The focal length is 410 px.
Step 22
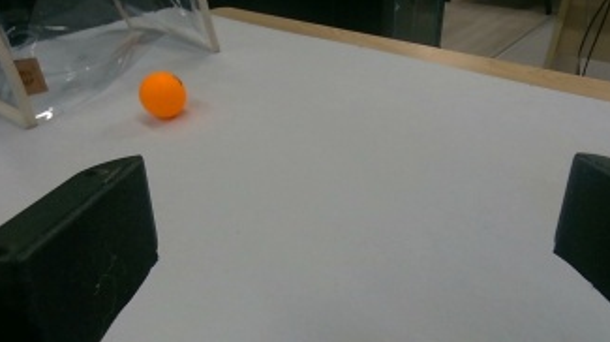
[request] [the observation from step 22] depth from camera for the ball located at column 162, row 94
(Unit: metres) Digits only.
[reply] 0.353
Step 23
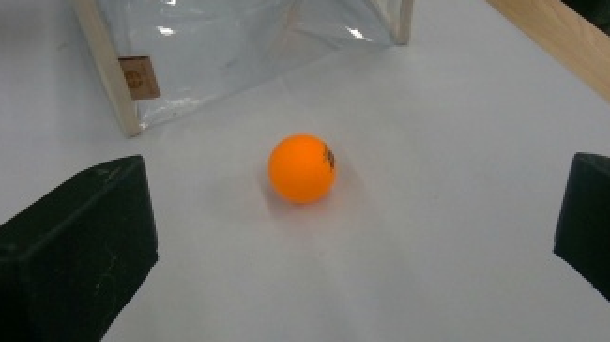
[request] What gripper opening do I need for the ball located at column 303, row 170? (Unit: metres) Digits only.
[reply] 0.039
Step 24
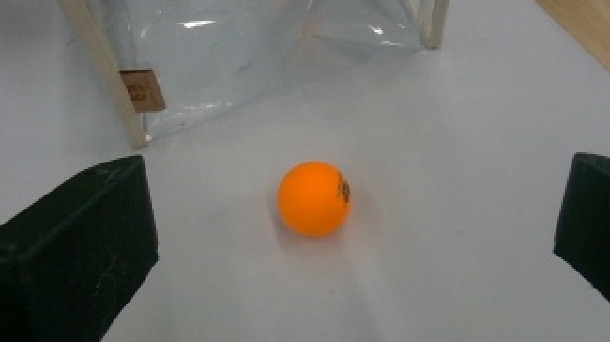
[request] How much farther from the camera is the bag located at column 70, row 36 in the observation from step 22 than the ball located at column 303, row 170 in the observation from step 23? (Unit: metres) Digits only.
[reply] 0.306
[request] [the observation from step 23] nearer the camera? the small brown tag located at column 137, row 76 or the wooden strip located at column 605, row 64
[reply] small brown tag
